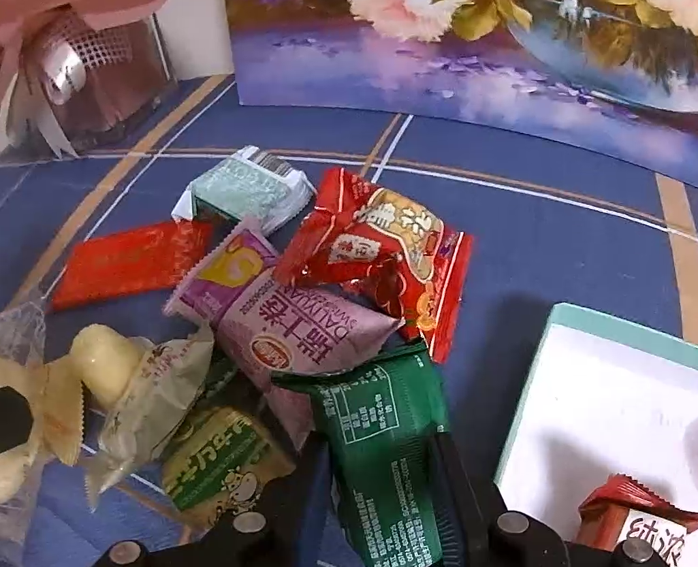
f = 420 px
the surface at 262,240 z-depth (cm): 19.1
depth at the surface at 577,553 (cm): 6.1
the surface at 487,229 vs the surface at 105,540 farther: surface at 487,229
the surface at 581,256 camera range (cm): 20.5
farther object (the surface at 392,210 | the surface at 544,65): surface at 544,65
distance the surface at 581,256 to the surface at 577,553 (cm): 18.0
